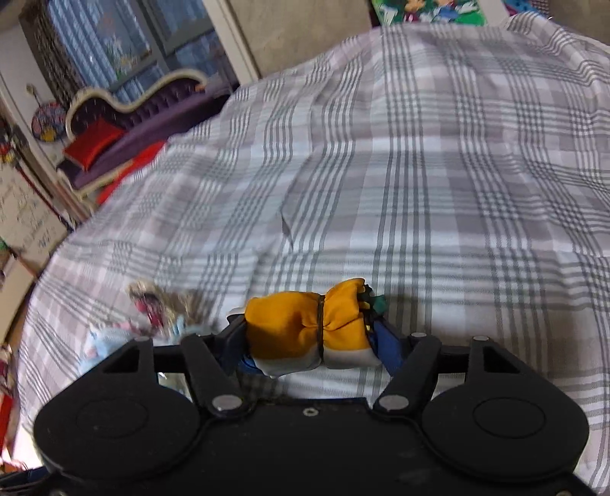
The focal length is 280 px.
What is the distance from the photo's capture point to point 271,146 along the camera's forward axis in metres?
0.41

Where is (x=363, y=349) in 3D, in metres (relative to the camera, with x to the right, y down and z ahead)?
(0.022, 0.042, 0.118)

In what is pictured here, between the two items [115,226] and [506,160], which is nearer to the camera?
[506,160]

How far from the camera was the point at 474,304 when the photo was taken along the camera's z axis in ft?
0.57

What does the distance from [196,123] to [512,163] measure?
121.6 cm

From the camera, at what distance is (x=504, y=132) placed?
0.959 feet

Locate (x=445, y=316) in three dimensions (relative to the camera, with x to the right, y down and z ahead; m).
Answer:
(0.091, 0.044, 0.177)

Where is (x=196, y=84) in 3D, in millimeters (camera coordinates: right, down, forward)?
(-703, -1019, 1403)

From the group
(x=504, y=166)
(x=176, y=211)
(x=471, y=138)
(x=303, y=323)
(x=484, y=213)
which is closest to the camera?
(x=303, y=323)

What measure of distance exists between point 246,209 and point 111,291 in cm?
22.4

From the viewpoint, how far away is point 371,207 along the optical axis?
0.27 m

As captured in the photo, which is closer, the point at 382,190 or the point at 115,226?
the point at 382,190

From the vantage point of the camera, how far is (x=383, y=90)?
1.111 feet

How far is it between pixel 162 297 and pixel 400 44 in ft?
1.60

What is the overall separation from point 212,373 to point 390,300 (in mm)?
155

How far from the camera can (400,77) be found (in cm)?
32.7

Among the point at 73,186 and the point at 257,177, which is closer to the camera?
the point at 257,177

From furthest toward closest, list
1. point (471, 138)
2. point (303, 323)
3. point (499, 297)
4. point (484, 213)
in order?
1. point (471, 138)
2. point (484, 213)
3. point (499, 297)
4. point (303, 323)

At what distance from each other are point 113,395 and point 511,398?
0.09 meters

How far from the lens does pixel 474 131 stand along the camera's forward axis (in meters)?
0.31

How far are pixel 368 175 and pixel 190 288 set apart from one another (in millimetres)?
236

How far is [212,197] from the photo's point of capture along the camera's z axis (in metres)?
0.39

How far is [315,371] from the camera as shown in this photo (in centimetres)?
18.5
